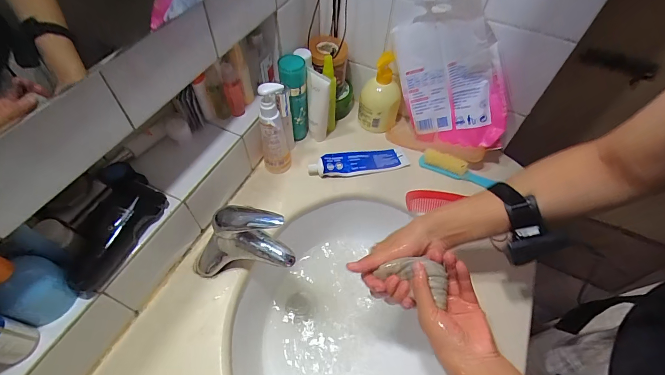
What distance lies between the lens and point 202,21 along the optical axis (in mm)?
398

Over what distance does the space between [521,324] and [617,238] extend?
1.873 ft

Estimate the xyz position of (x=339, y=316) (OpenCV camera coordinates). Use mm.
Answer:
(14, 250, 631)

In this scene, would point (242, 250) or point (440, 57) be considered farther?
point (440, 57)

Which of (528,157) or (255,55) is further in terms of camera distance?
(528,157)

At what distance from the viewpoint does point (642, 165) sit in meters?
0.34

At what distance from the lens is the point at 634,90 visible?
58.8cm

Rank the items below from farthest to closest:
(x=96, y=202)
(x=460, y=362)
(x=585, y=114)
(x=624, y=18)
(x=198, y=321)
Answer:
(x=585, y=114), (x=624, y=18), (x=198, y=321), (x=96, y=202), (x=460, y=362)

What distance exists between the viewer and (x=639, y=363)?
358 mm

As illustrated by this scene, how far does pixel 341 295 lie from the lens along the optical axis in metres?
0.66

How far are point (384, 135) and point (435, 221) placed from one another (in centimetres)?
31.6

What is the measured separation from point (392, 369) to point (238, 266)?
12.43 inches

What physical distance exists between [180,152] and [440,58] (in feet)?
1.57

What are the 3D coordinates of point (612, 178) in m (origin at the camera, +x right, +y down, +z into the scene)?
(0.313, -0.010, 0.362)

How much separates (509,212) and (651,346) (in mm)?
191

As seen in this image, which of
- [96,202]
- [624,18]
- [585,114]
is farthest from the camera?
[585,114]

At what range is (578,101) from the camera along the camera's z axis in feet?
2.26

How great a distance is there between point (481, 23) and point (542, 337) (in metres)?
0.63

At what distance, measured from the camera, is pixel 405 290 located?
429 millimetres

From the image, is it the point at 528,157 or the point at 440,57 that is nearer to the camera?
the point at 440,57

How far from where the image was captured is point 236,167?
0.61 m

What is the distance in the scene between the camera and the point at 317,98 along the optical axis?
0.60 m

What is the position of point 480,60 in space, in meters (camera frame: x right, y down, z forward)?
(0.251, -0.216, 0.552)
